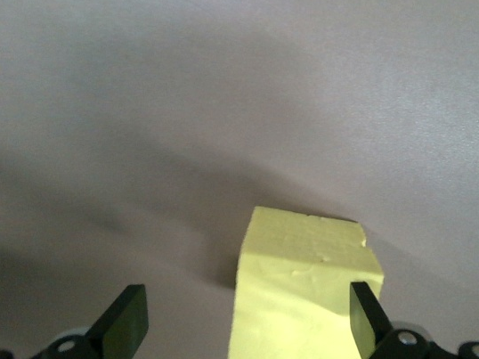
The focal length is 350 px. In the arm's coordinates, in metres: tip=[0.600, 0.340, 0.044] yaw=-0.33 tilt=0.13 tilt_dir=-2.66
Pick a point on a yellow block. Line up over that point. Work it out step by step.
Yellow block: pixel (300, 297)
Going straight down, the gripper lands at: (249, 287)
Gap right in the picture ≈ 0.024 m
Gap up in the picture ≈ 0.006 m, after correcting for the viewing angle (in raw pixels, the point is below the landing spot)
Picture right, in the arm's axes = (cos(yaw), sin(yaw)) = (cos(-0.33), sin(-0.33)) = (0.946, -0.324)
Picture up, in the arm's axes = (-sin(yaw), cos(yaw)) = (0.324, 0.946)
Move = gap right × picture right + gap up × picture up = 0.024 × (0.946, -0.324) + 0.006 × (0.324, 0.946) = (0.025, -0.002) m
Goal = tip + move = (0.600, 0.340) + (0.025, -0.002) = (0.625, 0.338) m
Length of the move = √(0.025² + (-0.002)²) = 0.025 m
Lined up before moving (within 0.02 m)? 0.025 ≥ 0.02, so no
